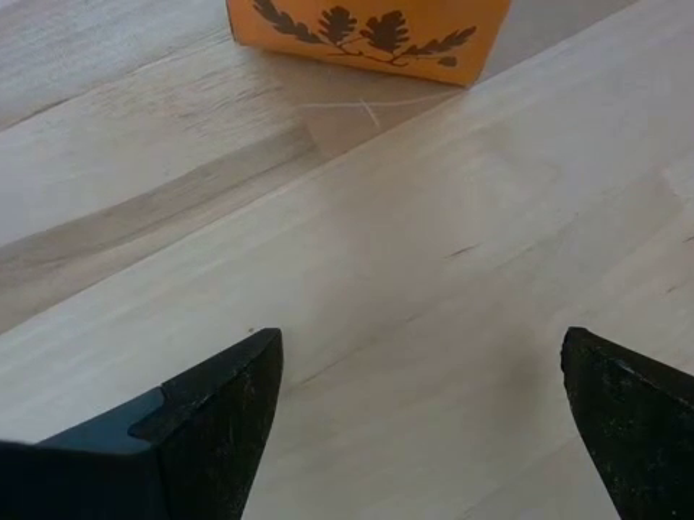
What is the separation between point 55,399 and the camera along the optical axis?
0.12m

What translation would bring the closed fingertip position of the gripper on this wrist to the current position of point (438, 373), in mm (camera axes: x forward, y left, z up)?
(13, -8, -10)

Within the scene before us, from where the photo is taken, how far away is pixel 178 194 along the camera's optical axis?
128 mm

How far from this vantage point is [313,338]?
0.401 feet

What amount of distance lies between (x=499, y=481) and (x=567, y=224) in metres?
0.07

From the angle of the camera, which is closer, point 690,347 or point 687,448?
point 687,448

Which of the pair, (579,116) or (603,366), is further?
(579,116)

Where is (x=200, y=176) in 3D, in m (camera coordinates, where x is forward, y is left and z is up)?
(0.129, 0.039, 0.022)

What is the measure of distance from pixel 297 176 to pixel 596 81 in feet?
0.31

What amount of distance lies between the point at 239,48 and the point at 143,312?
0.08 metres

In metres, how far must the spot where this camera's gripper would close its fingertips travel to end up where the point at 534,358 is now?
0.04

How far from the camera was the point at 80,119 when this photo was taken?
5.13 inches

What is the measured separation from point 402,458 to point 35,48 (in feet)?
0.49

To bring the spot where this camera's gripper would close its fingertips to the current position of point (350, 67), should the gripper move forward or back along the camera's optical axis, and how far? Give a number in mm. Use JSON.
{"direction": "forward", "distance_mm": 27}

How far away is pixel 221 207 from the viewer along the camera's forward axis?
0.13 meters

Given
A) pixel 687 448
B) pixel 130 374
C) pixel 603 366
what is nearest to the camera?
pixel 687 448

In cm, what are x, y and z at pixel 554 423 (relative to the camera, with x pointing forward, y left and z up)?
(12.0, -5.5, -4.4)

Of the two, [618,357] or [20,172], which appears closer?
[618,357]

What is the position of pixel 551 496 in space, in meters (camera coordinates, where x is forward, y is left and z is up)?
(0.117, -0.053, -0.061)

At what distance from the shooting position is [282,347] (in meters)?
0.11

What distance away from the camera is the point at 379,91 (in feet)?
0.44

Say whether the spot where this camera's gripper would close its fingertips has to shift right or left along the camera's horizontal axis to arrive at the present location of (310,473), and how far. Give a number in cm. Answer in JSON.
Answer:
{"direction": "left", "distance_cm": 2.6}

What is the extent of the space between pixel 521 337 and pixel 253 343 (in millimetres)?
71

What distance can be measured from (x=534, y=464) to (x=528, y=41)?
122 millimetres

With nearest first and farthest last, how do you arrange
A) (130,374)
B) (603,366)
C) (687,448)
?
(687,448) → (603,366) → (130,374)

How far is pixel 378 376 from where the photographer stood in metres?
0.12

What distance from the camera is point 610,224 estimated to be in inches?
5.10
